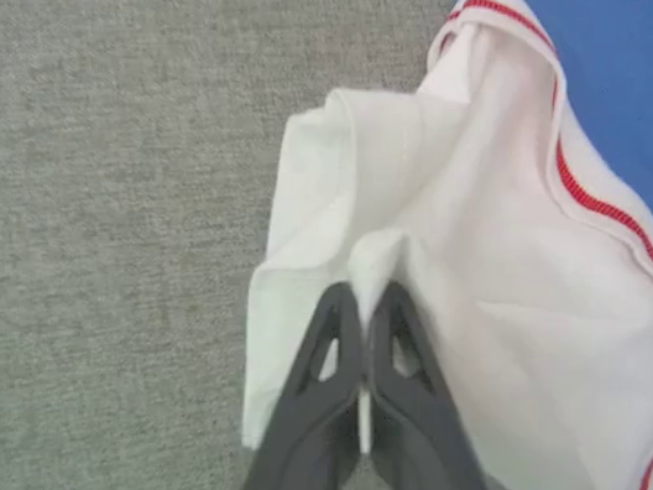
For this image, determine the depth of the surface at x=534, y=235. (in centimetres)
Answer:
Maybe 14.2 cm.
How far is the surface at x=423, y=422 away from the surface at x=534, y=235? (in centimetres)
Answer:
Straight line: 8.2 cm.
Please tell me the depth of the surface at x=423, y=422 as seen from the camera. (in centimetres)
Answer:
It's about 7.3 cm away.
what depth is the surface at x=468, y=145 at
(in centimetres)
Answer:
I'd say 13.7 cm.
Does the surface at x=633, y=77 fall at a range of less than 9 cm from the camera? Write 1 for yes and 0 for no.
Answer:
0
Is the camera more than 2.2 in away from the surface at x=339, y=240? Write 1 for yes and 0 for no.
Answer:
1
